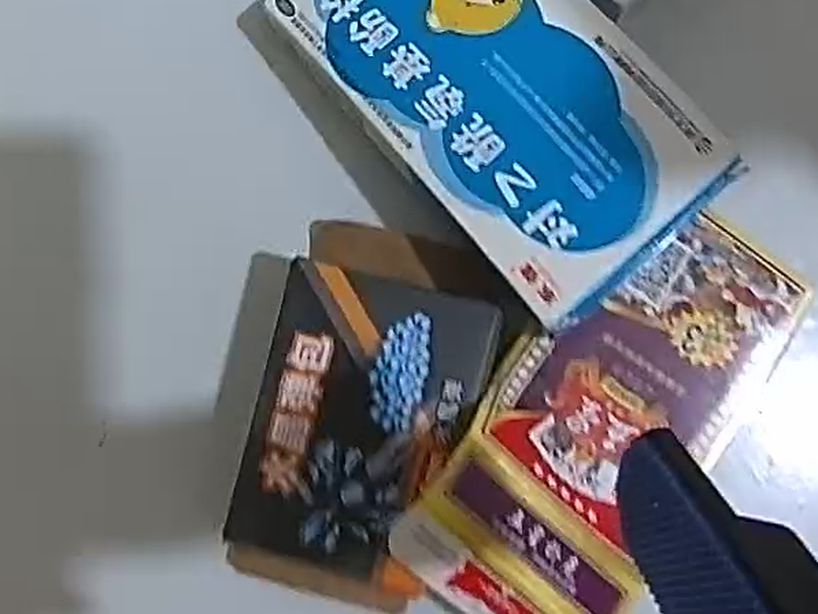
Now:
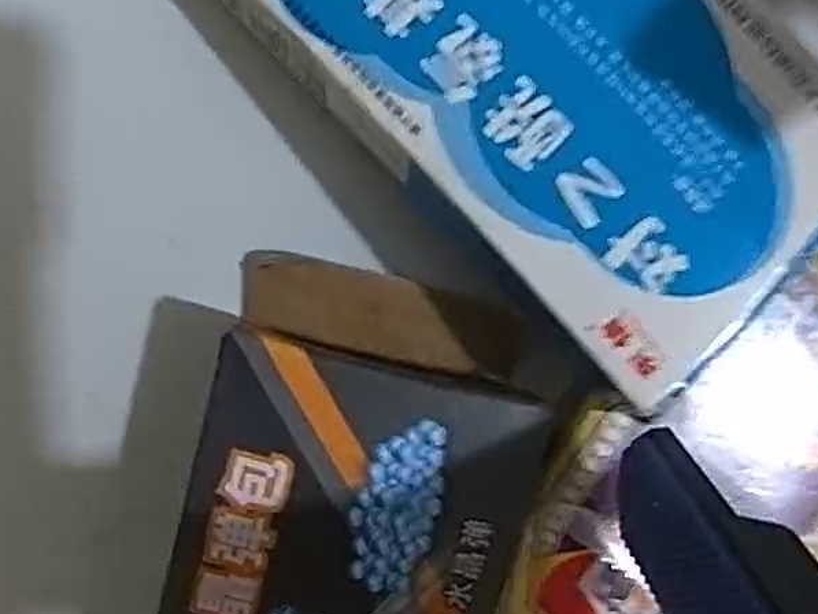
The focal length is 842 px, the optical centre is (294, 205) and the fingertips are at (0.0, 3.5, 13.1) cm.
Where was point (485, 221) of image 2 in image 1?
[449, 202]
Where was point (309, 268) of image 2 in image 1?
[348, 228]
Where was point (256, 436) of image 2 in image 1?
[311, 324]
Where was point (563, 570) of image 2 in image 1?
[516, 422]
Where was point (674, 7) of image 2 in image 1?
[583, 66]
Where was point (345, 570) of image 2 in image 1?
[367, 413]
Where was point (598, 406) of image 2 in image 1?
[537, 319]
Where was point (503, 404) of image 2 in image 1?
[467, 303]
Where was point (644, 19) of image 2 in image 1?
[561, 75]
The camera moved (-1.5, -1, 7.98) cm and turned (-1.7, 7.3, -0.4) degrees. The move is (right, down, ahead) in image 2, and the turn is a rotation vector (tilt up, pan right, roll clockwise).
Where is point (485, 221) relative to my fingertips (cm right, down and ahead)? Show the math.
Match in image 1: (449, 202)
Lens distortion: small
Corrected for the turn = (449, 202) rotated by (1.7, -7.3, 0.4) degrees = (340, 178)
Parallax in x = 340 - 485 = -145 px
Pixels from centre = 340 - 294 = 46 px
Depth = (focal length * move right - pixels from centre * move ahead) / parallax = (842 * (-1.5) - 46 * 7.98) / (-145) = (-1263 - 367.08) / (-145) = -1630.08 / (-145) = 11.2 cm
Right of the camera = (x - centre x) * depth / focal length = (485 - 294) * 11.2 / 842 = 2.5 cm
Down from the camera = (y - centre y) * depth / focal length = (221 - 205) * 11.2 / 842 = 0.2 cm
From the fingertips = (right, down, depth) - fingertips = (2.5, 0.2, 11.2) - (0.0, 3.5, 13.1) = (2.5, -3.3, -1.9) cm
Between the fingers? no
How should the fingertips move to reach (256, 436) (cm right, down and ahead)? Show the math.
Match in image 1: (311, 324)
Lens distortion: small
Corrected for the turn = (311, 324) rotated by (1.7, -7.3, 0.4) degrees = (203, 299)
Parallax in y = 299 - 436 = -137 px
Pixels from centre = 299 - 205 = 94 px
Depth = (focal length * move down - pixels from centre * move ahead) / parallax = (842 * (-1) - 94 * 7.98) / (-137) = (-842 - 750.12) / (-137) = -1592.12 / (-137) = 11.6 cm
Right of the camera = (x - centre x) * depth / focal length = (256 - 294) * 11.6 / 842 = -0.5 cm
Down from the camera = (y - centre y) * depth / focal length = (436 - 205) * 11.6 / 842 = 3.2 cm
From the fingertips = (right, down, depth) - fingertips = (-0.5, 3.2, 11.6) - (0.0, 3.5, 13.1) = (-0.5, -0.3, -1.5) cm
Between the fingers? yes
